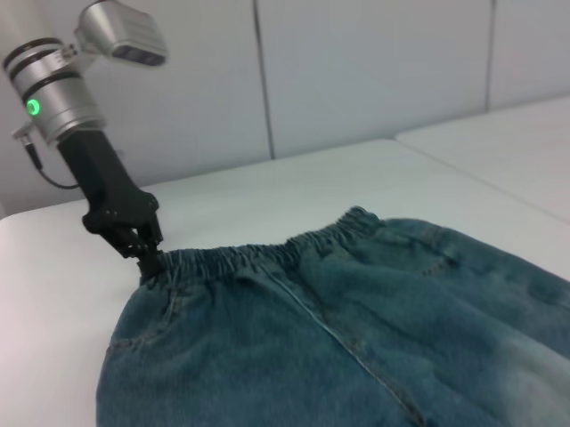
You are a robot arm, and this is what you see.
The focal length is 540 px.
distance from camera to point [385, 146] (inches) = 34
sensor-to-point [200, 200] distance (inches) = 29
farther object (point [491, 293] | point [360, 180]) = point [360, 180]
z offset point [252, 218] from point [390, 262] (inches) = 6
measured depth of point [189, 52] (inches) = 30
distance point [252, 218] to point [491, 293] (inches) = 12
